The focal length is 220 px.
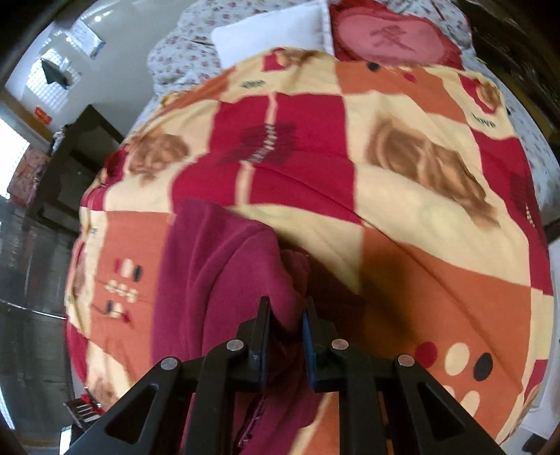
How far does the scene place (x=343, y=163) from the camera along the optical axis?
0.23 m

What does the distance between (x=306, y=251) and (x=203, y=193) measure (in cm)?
15.2

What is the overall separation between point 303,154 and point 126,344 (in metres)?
0.43

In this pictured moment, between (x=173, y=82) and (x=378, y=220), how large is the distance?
99.9 centimetres

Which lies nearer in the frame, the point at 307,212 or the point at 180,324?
the point at 180,324

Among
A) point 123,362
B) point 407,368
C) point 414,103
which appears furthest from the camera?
point 123,362

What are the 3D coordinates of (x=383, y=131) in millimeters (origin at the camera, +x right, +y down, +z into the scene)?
(143, -163, 247)

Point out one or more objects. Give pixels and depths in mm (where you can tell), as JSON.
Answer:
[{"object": "garment", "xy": [217, 280], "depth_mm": 149}, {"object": "pink heart cushion", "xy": [391, 35]}, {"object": "dark table", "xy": [70, 157]}, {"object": "white pillow", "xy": [269, 27]}]

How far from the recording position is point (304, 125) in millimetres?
295

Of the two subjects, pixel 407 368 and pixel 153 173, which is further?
pixel 153 173

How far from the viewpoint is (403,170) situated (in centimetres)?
23.6

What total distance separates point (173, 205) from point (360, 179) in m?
0.26

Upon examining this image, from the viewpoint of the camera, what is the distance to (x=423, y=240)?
0.597 ft

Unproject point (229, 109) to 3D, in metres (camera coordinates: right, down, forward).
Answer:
(-0.103, -0.271, 0.352)

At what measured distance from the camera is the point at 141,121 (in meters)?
0.66

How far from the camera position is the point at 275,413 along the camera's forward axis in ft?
0.33

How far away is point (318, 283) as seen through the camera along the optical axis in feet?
0.68

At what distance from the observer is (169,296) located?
18.4cm
